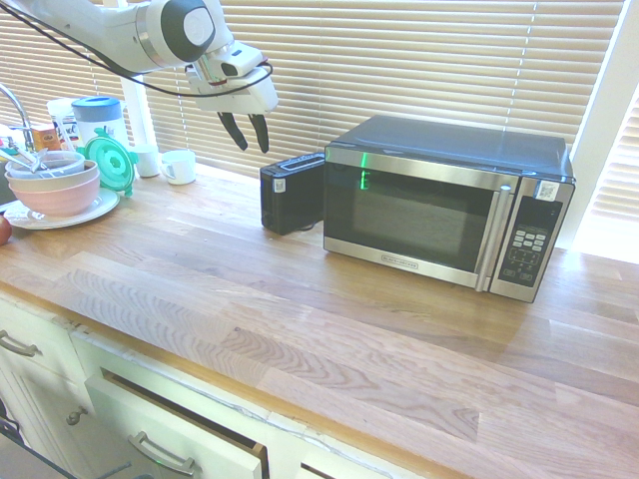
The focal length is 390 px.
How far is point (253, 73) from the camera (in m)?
0.681
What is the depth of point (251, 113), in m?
0.757
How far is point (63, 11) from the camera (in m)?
0.523
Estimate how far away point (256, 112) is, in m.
0.748
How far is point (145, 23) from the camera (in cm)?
56.3
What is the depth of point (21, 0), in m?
0.427
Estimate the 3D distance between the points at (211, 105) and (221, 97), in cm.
4.4
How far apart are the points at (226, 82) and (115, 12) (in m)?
0.193
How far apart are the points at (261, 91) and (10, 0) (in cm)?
35.0
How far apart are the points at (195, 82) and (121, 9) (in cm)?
18.8
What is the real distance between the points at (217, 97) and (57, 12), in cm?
29.0
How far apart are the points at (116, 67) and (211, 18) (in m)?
0.173
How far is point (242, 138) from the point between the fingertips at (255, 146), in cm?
3.6
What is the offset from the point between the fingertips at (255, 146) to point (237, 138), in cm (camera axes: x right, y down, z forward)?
-3.8, -1.6, -0.4
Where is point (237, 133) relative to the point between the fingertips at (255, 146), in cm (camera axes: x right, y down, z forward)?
-3.7, -2.6, -0.7
